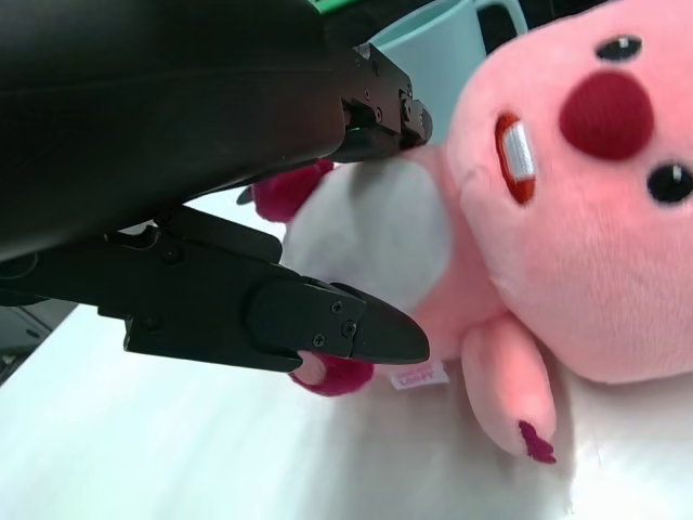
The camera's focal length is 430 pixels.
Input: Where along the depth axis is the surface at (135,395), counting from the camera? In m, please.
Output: 0.288 meters
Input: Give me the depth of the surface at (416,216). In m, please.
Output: 0.127 meters
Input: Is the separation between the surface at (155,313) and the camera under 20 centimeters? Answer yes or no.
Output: yes
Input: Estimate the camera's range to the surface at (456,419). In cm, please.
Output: 16.8 centimeters
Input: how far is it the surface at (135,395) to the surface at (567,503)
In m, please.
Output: 0.265 meters
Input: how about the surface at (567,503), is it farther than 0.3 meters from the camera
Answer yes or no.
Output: no
